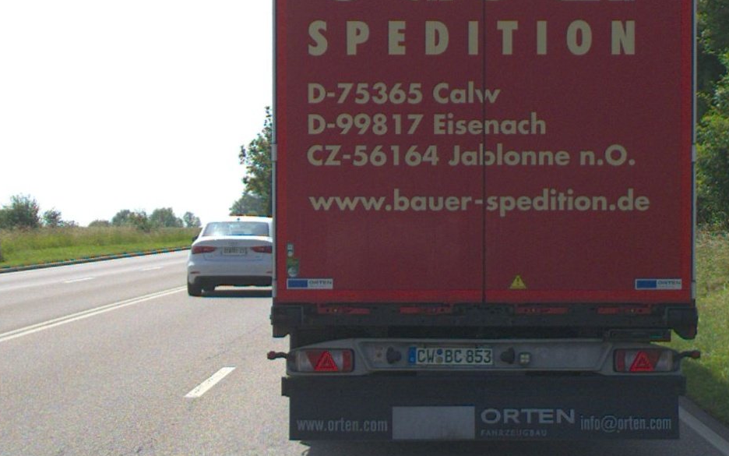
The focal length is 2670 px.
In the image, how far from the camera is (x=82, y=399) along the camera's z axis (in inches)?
830

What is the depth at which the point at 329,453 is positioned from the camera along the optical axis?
53.4 feet

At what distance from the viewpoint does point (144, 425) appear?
1843 cm

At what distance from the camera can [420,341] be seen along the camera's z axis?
17745 millimetres

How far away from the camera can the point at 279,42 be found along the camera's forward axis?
613 inches

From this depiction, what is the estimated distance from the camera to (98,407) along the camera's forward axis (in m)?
20.1

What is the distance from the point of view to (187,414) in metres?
19.4
